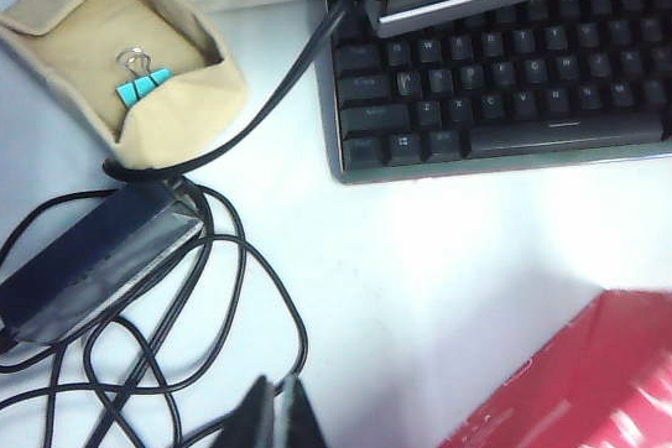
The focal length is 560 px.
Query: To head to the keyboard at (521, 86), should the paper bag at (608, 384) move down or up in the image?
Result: up
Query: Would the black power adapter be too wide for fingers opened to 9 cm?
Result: no
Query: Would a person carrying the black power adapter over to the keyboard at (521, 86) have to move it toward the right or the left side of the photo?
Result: right
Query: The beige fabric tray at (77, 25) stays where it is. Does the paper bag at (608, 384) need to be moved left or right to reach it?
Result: left
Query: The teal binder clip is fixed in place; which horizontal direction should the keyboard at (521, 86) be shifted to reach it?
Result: left
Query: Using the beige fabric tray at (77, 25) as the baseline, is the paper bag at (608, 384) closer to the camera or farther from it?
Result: closer
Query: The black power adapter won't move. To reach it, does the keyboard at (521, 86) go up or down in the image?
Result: down
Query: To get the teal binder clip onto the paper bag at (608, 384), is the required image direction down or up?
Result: down
